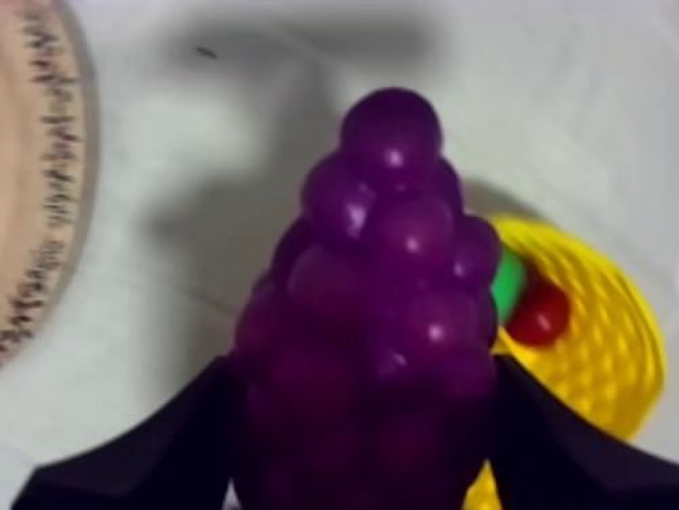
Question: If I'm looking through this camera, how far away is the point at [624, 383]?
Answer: Approximately 285 mm.

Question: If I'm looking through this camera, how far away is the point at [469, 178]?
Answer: Approximately 326 mm.

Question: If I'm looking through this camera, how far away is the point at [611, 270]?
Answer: Approximately 237 mm.

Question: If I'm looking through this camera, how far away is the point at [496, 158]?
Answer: Approximately 326 mm.

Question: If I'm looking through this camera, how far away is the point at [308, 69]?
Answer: Approximately 302 mm.

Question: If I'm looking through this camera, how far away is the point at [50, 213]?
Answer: Approximately 284 mm.

